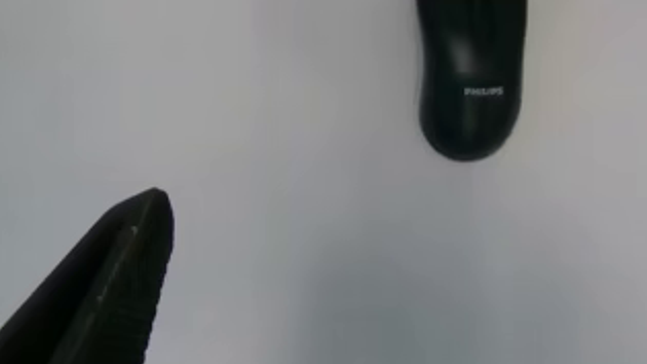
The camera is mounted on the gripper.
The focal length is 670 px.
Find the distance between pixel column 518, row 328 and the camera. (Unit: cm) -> The camera is 38.2 cm from pixel column 518, row 328.
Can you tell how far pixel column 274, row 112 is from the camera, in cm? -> It's about 36.4 cm away.
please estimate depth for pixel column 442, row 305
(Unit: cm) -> 37.8 cm or so.
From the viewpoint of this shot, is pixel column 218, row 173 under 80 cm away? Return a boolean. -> True
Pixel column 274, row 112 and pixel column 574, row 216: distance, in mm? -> It comes to 183 mm.
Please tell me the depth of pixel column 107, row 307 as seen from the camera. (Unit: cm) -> Pixel column 107, row 307 sits about 9.4 cm away.
